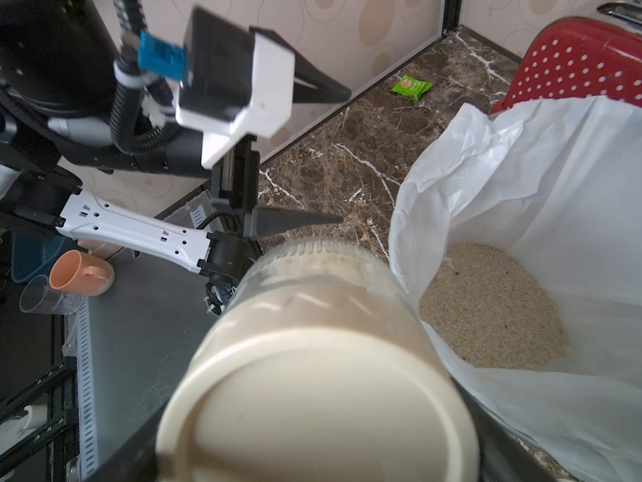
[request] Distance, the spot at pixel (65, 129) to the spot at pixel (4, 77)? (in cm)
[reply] about 3.3 cm
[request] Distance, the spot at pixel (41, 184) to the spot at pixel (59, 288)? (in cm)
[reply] about 37.8 cm
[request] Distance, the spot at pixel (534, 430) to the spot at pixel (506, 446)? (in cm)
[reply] about 15.2 cm
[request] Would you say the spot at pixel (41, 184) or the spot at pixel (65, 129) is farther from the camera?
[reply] the spot at pixel (41, 184)
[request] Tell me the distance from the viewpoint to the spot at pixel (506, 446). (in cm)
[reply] about 6.5 cm
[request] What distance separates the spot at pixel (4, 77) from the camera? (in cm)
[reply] about 14.8 cm
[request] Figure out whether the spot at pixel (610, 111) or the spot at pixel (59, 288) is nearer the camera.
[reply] the spot at pixel (610, 111)
